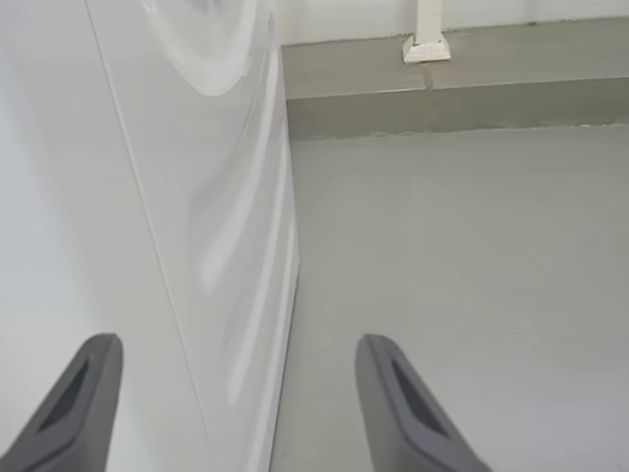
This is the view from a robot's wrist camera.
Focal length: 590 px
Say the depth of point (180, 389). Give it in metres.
I'd estimate 0.255 metres.
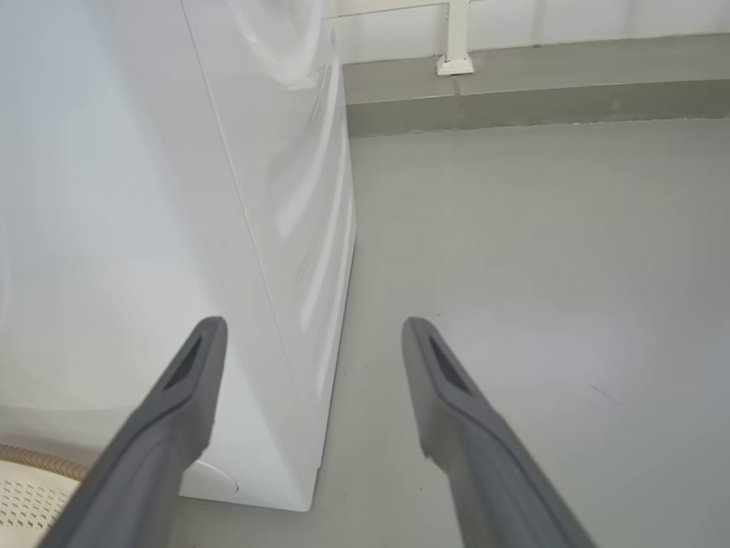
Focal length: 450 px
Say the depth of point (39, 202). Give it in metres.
I'd estimate 0.155 metres.
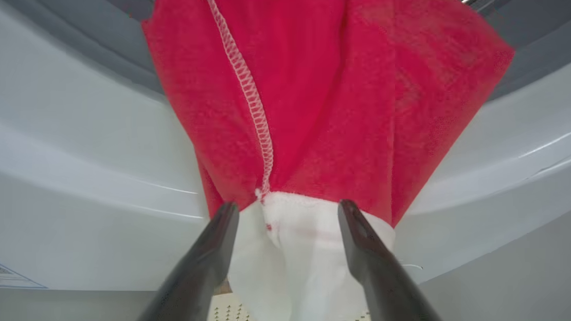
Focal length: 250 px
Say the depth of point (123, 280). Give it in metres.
I'd estimate 0.282 metres.
